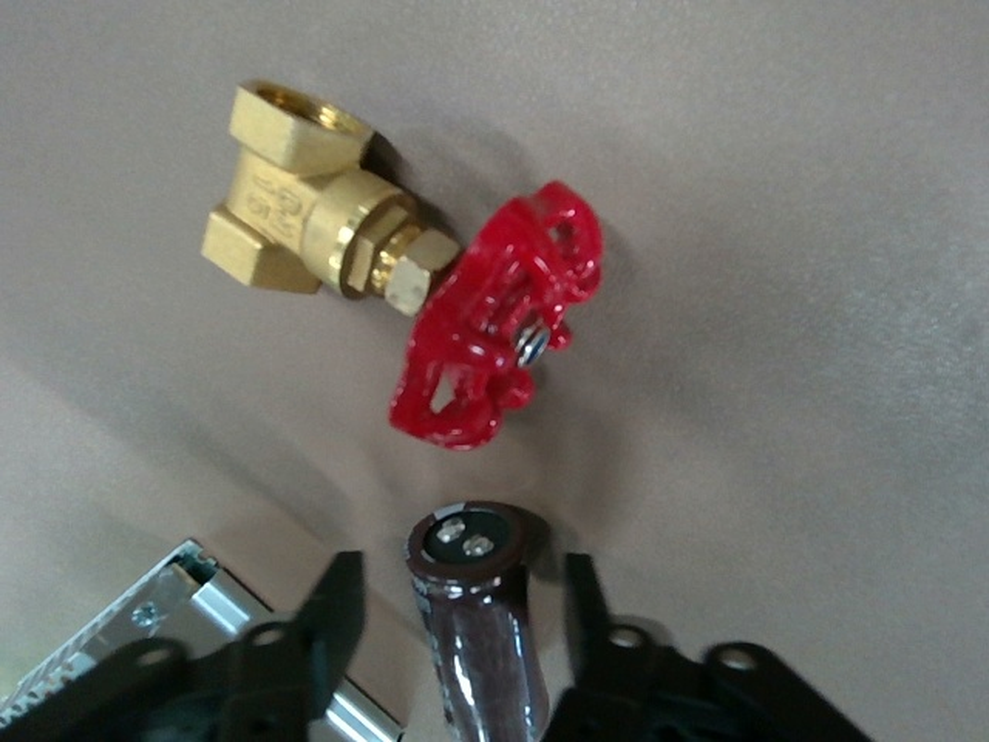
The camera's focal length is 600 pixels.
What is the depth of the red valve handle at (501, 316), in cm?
9.9
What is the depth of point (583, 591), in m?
0.138
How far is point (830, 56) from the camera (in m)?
0.104
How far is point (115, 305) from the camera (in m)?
0.153
